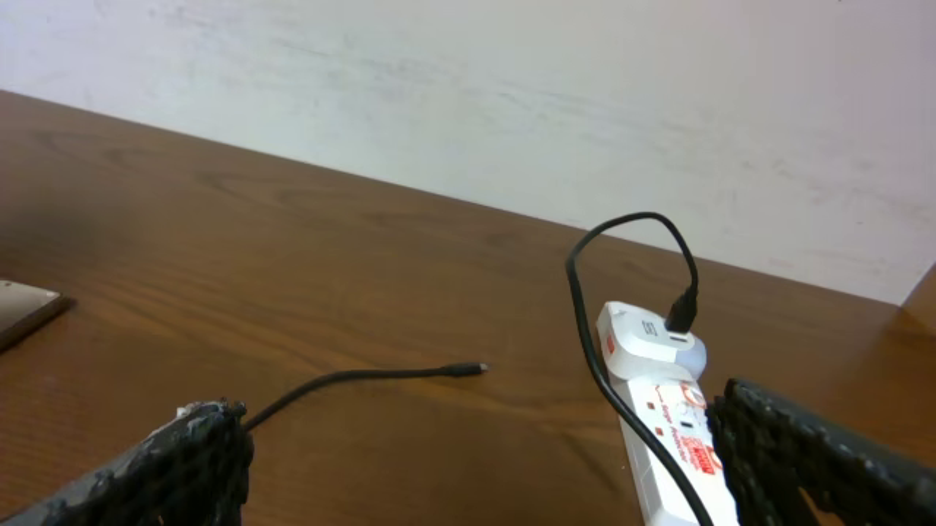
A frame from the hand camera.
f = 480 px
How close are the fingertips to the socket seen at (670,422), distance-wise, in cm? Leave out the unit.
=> 26.1
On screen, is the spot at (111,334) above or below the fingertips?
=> Above.
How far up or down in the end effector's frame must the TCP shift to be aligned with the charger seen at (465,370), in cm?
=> down by 14.3
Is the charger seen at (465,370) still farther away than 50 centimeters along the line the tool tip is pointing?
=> No.
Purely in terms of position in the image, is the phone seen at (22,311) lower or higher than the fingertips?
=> Higher.
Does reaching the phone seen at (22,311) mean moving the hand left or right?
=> left
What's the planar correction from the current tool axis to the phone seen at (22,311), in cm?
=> left by 28.6, then down by 8.5
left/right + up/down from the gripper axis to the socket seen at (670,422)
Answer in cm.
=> right by 13.4, then down by 15.2
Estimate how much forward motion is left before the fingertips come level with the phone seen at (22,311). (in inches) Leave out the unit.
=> 7.4
